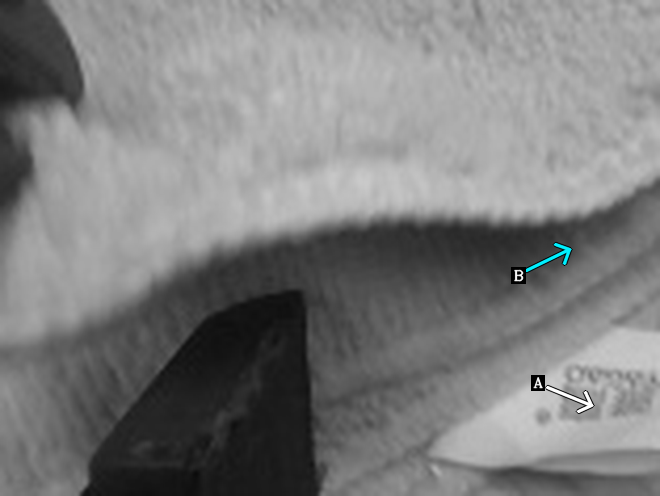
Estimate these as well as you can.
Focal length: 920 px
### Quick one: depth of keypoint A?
Around 9.1 centimeters.

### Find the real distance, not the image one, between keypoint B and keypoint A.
1.6 centimeters

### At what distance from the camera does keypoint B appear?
It's roughly 8.8 centimeters from the lens.

